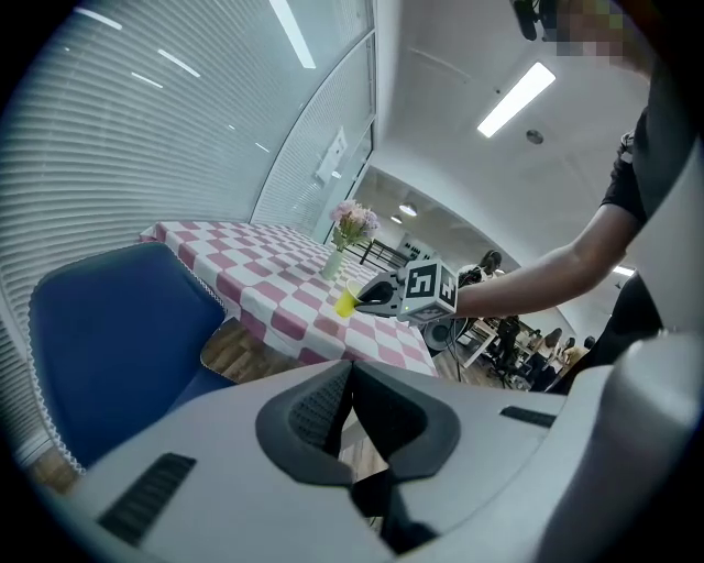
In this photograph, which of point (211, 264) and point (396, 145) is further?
point (396, 145)

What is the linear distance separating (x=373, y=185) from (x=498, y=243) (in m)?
3.196

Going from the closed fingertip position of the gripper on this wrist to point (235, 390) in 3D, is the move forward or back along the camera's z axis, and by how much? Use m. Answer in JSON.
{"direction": "back", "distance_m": 0.056}

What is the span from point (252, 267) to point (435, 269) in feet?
1.617

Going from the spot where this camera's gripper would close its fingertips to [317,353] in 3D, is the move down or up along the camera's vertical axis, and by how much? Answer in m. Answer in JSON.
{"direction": "down", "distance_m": 0.124}

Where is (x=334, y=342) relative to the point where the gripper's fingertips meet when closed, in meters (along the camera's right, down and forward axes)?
(-0.053, 0.093, 0.249)

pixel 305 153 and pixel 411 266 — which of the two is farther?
pixel 305 153

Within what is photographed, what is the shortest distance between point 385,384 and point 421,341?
0.596 m

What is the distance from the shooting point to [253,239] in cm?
68.1

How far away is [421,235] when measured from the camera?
13.114 ft

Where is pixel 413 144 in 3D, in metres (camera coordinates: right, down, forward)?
(1.100, -2.535, 2.544)

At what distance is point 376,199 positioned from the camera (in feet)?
13.002

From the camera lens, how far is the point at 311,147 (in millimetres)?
1027

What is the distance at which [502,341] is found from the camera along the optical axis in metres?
2.714

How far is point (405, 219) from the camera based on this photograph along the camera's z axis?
394.2cm

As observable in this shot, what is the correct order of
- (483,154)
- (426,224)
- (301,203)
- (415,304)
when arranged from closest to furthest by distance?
1. (415,304)
2. (301,203)
3. (483,154)
4. (426,224)

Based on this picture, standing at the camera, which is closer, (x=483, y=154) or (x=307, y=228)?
(x=307, y=228)

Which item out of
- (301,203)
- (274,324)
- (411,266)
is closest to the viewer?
(411,266)

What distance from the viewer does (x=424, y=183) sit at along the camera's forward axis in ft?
9.068

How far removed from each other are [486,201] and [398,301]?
3.836 meters

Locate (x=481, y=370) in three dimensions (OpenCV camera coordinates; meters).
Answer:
(2.688, 1.963, 2.756)

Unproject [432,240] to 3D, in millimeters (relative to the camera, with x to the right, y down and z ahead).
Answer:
(2000, -974, 3971)

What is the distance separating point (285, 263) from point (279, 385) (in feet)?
2.021

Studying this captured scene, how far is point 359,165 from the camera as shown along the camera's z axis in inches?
96.80

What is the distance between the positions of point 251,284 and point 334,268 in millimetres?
356

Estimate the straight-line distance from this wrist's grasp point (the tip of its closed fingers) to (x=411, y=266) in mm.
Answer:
198

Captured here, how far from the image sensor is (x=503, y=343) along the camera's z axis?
269.0 cm
